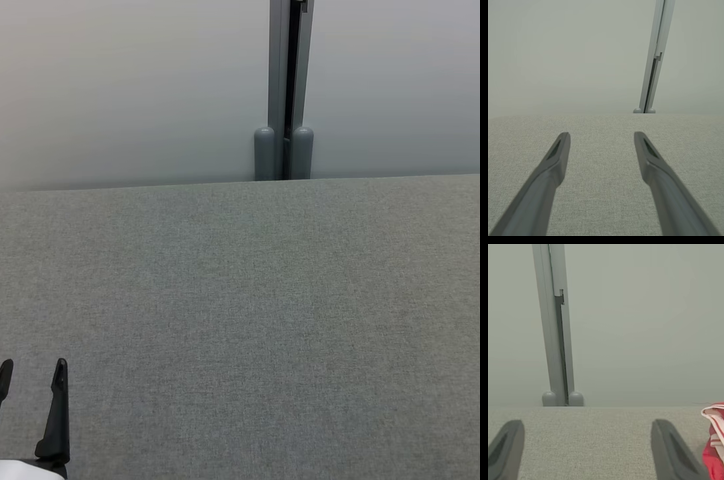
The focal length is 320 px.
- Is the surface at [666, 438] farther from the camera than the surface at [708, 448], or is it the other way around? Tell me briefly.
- The farther one is the surface at [708, 448].
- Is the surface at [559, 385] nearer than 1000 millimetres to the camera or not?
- yes
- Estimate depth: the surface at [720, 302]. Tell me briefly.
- It's roughly 755 millimetres from the lens.
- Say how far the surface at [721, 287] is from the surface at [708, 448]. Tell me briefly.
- 491 millimetres
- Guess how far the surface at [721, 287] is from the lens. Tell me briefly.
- Its depth is about 744 millimetres.
